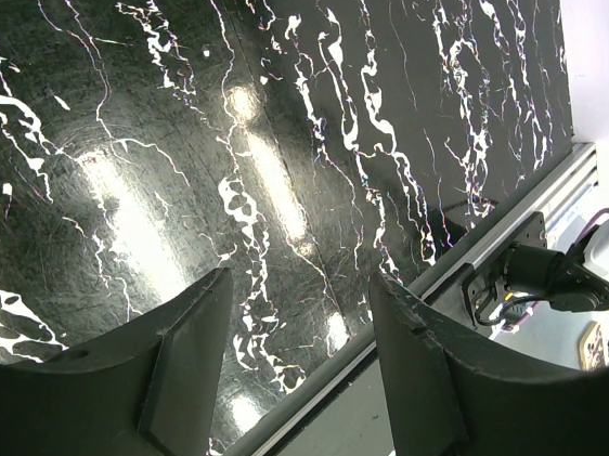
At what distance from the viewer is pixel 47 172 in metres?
0.251

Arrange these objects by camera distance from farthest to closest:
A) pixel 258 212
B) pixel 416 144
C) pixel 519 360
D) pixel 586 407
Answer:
pixel 416 144 > pixel 258 212 > pixel 519 360 > pixel 586 407

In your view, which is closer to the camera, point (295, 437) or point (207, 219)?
point (207, 219)

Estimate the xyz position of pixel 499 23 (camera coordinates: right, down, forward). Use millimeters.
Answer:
(235, -247, 502)

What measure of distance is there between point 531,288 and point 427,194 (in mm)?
208

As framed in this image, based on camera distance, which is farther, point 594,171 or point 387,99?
point 594,171

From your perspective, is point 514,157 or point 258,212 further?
point 514,157

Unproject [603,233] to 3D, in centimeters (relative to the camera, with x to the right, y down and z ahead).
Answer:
(31.8, 0.6, 44.4)

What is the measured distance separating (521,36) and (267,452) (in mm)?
570

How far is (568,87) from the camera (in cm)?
62.7

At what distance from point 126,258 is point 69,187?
2.26 inches

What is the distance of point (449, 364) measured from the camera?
0.071m

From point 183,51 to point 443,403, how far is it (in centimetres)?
28.7

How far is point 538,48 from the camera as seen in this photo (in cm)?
56.3

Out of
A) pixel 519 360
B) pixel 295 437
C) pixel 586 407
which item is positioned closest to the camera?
pixel 586 407

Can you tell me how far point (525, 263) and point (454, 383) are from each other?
54.2cm

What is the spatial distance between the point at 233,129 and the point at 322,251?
5.35 inches

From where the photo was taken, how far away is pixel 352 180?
1.298ft

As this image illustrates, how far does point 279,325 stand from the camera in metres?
0.367

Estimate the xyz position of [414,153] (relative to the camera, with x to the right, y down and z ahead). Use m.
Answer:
(0.116, -0.079, 0.442)

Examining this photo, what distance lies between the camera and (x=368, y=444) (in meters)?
0.453

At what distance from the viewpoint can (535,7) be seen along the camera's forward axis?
547 millimetres

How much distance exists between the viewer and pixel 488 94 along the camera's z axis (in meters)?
0.507
